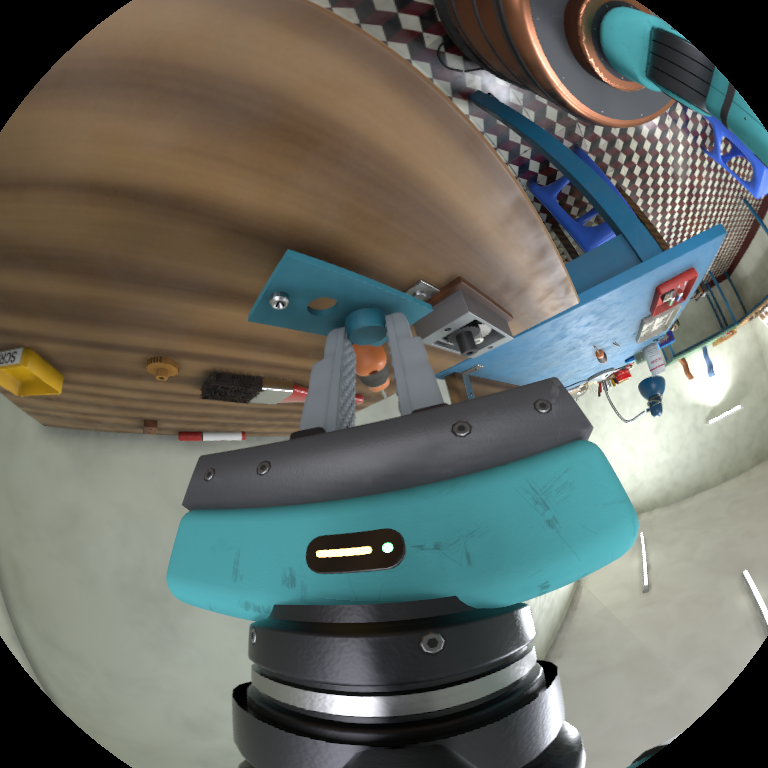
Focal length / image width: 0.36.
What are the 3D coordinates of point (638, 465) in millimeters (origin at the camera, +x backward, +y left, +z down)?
(-2602, -3579, 1146)

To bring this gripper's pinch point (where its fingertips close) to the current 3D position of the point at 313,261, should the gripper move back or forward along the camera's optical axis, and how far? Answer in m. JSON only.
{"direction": "back", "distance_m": 0.050}

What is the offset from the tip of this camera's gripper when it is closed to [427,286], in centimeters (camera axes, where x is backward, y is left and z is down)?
(-3.0, -3.8, -4.1)

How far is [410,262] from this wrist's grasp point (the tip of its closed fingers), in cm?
5.5

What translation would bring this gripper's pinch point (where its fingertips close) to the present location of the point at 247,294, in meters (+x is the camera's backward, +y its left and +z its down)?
(-0.002, 0.077, -0.030)

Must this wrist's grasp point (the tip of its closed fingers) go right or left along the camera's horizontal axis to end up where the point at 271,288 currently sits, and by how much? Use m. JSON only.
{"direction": "left", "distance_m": 0.040}

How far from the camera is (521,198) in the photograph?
4.49 inches

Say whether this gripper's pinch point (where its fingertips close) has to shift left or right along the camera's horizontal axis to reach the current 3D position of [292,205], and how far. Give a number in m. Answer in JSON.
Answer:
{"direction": "left", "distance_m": 0.034}

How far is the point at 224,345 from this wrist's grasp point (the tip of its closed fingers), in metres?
0.132

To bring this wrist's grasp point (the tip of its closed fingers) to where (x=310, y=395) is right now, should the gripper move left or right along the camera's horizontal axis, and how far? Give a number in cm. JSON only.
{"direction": "left", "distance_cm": 2.1}

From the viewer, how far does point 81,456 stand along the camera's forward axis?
0.275m

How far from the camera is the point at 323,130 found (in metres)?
0.071

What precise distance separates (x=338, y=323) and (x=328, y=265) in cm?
4.4

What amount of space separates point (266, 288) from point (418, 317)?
3.40 inches

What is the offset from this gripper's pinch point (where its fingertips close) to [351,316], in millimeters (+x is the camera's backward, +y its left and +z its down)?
(13, 9, -8)

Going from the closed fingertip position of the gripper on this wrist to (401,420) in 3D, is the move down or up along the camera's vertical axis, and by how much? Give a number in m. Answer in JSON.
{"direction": "down", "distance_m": 0.035}

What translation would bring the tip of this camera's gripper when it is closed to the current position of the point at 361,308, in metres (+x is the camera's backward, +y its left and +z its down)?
(0.013, 0.004, -0.012)

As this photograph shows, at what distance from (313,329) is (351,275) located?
44 millimetres

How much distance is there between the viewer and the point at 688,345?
2113 mm

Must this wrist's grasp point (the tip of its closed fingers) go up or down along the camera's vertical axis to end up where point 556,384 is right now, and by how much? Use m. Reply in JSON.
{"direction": "down", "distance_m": 0.026}
